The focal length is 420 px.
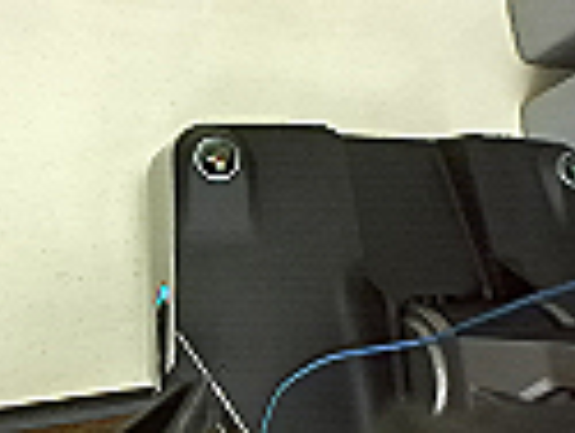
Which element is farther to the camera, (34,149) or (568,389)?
(34,149)

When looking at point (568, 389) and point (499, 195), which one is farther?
point (499, 195)

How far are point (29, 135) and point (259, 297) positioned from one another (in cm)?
52.8

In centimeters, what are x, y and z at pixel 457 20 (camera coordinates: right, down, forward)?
(41.7, -48.2, 104.9)

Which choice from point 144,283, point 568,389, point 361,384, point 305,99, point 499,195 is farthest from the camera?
point 305,99

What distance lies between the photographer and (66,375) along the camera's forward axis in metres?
0.648

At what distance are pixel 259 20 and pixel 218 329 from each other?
27.08 inches

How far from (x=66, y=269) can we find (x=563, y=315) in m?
0.696

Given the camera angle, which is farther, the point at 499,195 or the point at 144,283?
the point at 144,283

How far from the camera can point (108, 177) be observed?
71.9 cm

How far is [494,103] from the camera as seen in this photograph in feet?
3.396

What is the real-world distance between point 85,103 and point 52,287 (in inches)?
12.80

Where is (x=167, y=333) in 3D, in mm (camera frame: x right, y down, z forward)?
(-124, 122, 428)

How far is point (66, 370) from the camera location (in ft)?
2.131

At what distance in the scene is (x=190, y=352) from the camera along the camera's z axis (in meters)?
0.410

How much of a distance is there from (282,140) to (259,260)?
0.506 ft

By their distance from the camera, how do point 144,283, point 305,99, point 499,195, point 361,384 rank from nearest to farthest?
point 361,384, point 499,195, point 144,283, point 305,99

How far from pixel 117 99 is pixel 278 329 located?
1.771 ft

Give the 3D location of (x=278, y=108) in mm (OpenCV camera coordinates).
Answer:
(-20, -219, 846)

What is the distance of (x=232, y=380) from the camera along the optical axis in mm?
414

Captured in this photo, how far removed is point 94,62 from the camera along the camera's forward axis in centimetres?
74.3

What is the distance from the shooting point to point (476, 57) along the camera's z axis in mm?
1044

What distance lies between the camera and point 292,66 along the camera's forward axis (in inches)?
34.48
